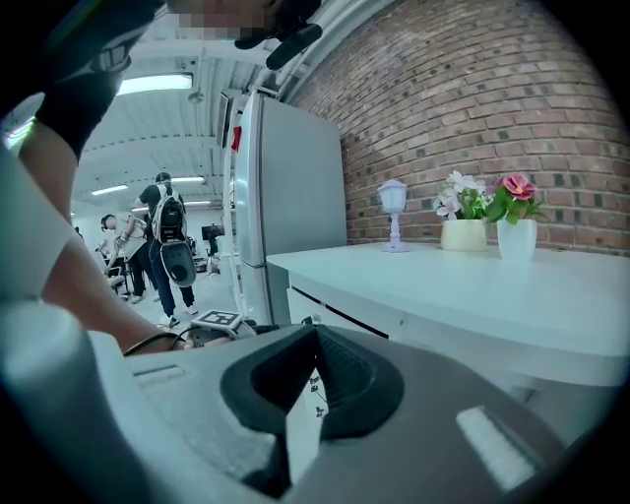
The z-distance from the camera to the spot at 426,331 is 13.5 cm.
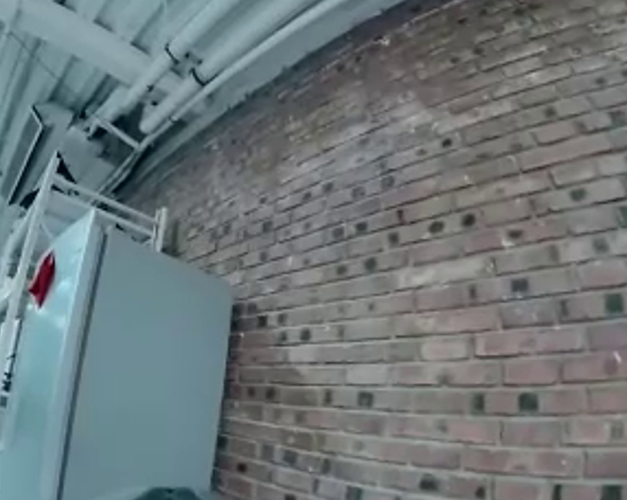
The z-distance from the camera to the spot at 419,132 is 105.6 cm.
